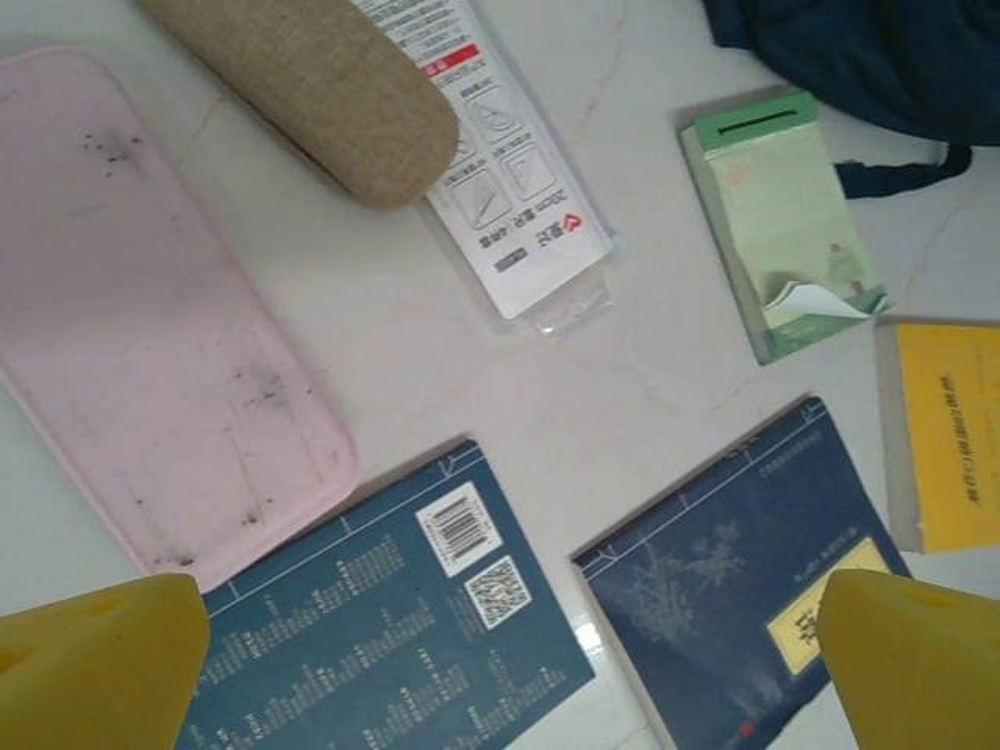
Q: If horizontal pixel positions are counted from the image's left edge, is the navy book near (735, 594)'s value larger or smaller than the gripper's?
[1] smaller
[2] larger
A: [2]
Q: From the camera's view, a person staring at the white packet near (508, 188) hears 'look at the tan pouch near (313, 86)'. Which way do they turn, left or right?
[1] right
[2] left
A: [2]
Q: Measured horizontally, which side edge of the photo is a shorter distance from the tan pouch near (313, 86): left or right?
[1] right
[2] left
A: [2]
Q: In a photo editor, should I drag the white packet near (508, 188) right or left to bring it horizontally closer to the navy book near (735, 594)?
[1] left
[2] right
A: [2]
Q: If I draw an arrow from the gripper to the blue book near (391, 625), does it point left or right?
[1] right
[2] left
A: [2]
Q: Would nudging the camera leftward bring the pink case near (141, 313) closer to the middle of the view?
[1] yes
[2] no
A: [1]
